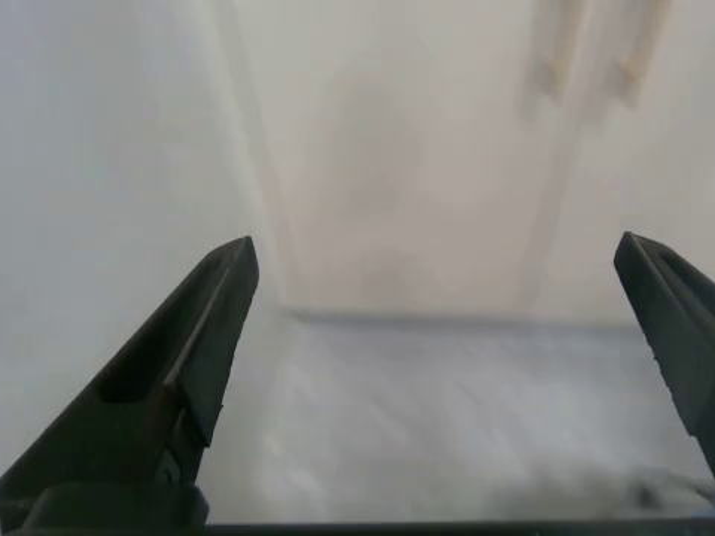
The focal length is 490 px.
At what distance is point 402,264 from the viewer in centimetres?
76.8

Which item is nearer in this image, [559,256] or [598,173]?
[598,173]

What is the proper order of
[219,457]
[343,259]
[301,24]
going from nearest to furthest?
[301,24] → [219,457] → [343,259]

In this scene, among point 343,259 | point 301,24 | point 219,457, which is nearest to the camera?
point 301,24

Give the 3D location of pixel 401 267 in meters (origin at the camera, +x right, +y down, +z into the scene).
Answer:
(0.072, -0.002, 0.771)

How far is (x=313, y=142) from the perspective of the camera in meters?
0.633

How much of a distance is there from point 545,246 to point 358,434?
1.500 feet

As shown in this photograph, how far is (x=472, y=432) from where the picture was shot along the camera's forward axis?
849 millimetres

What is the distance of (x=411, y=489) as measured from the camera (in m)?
0.792

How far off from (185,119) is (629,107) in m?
0.493

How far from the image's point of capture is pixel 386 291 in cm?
81.7

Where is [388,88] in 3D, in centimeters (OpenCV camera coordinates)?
(3.7, -20.9, 56.7)

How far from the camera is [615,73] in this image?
512 mm

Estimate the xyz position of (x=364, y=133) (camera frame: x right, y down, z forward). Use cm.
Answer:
(1.0, -16.9, 61.3)

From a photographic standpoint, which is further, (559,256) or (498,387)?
(498,387)

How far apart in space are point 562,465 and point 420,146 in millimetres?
595

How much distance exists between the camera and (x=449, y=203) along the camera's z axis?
2.195 feet

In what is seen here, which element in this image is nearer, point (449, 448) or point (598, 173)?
point (598, 173)

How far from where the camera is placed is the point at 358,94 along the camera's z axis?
1.896ft

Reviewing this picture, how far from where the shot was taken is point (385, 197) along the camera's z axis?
26.70 inches

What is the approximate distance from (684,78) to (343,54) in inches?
14.92

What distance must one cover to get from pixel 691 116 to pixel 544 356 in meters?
0.533

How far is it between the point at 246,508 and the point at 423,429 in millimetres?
315
